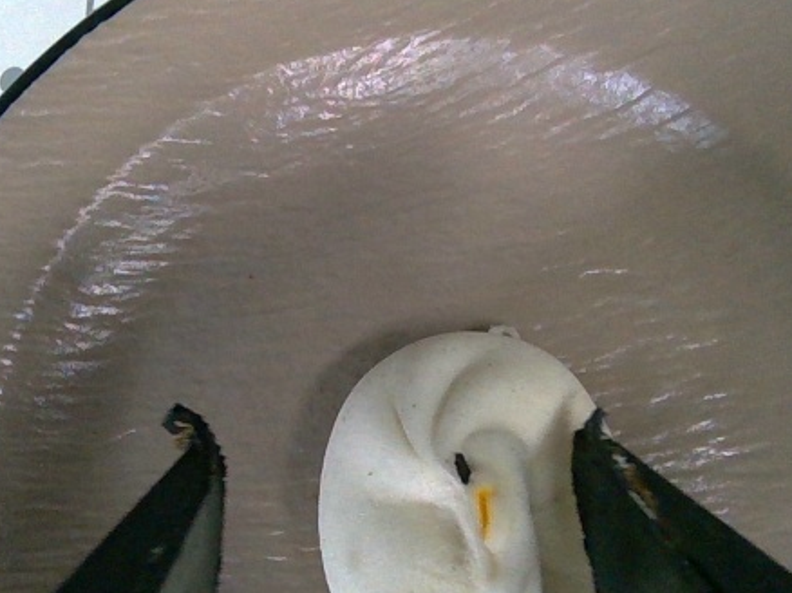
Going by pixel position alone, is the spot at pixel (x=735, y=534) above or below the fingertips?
In the 2D image, the spot at pixel (x=735, y=534) is below the fingertips.
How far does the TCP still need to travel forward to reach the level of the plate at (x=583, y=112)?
I'd say 0.054 meters.
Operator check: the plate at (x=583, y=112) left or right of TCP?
The plate at (x=583, y=112)? right.
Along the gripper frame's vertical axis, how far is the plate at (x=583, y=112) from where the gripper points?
You'd move 0.034 meters up.
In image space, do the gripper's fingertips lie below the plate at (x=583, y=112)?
Yes.
